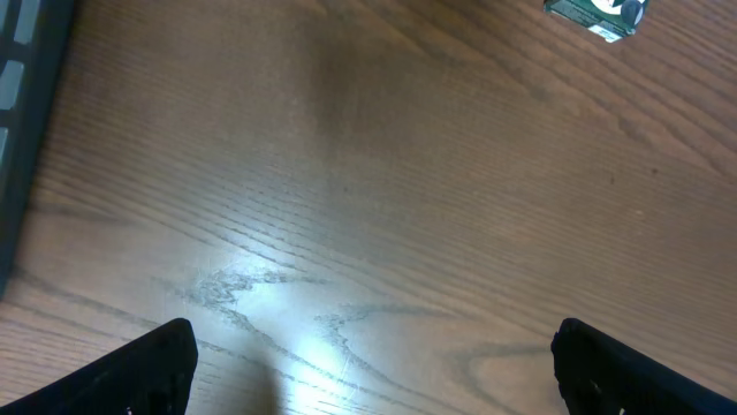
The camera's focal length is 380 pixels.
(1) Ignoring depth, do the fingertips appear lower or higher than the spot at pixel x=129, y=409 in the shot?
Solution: Higher
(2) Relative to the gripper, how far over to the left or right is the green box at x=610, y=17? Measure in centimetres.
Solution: Right 17 cm
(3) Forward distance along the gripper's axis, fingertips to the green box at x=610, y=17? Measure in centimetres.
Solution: 22 cm
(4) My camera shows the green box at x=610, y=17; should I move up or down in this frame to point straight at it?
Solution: Up
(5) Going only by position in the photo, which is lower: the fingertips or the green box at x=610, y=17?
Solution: The fingertips
